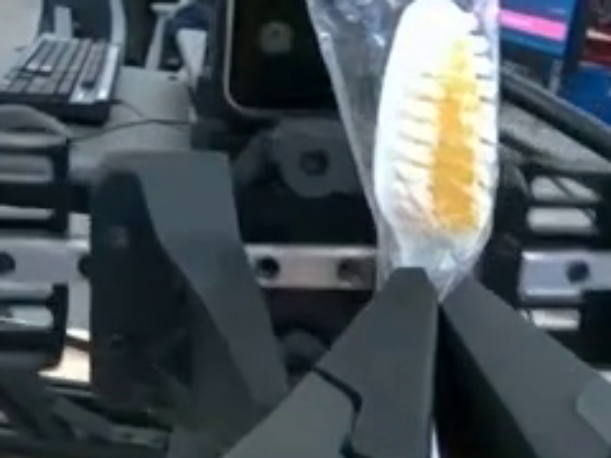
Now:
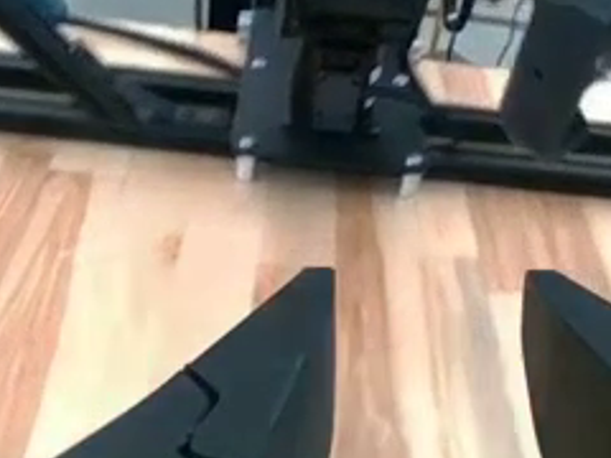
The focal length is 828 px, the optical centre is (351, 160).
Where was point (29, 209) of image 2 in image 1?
out of view
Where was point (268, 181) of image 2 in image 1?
out of view
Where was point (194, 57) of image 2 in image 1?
hidden
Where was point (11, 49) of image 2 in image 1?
out of view
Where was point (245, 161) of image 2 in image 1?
out of view
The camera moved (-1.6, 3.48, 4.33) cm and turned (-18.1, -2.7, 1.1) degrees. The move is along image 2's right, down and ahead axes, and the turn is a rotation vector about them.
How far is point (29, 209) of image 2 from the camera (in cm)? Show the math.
Same point in image 1: out of view, so can't triangulate
Depth by eye ≈ 47.2 cm
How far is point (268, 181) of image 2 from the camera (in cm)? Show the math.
Same point in image 1: out of view, so can't triangulate
Depth by eye ≈ 52.7 cm
